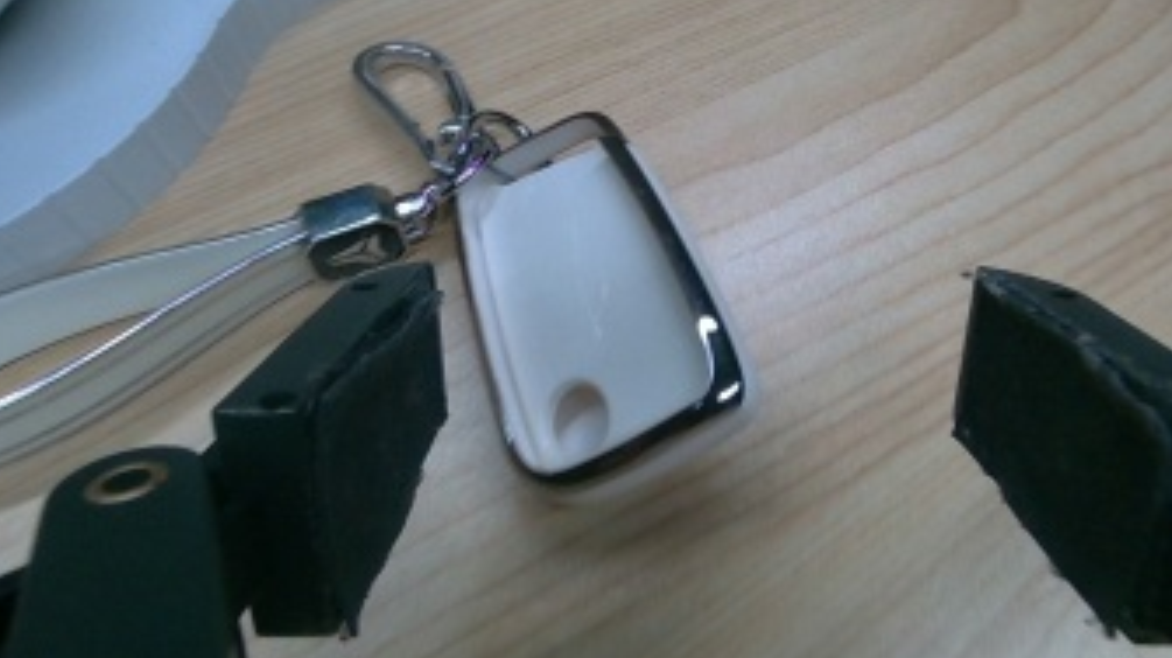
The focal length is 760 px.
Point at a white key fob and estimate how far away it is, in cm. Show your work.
Pixel: (620, 376)
Opposite edges: (492, 362), (690, 251)
Apparent size = sqrt((690 - 492)^2 + (362 - 251)^2) = 227 px
Actual size ≈ 3.7 cm
Depth = focal length * actual size / apparent size = 760 * 3.7 / 227 = 12.4 cm
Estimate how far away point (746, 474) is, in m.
0.131
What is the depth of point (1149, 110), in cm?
18.0
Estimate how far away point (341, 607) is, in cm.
7.0
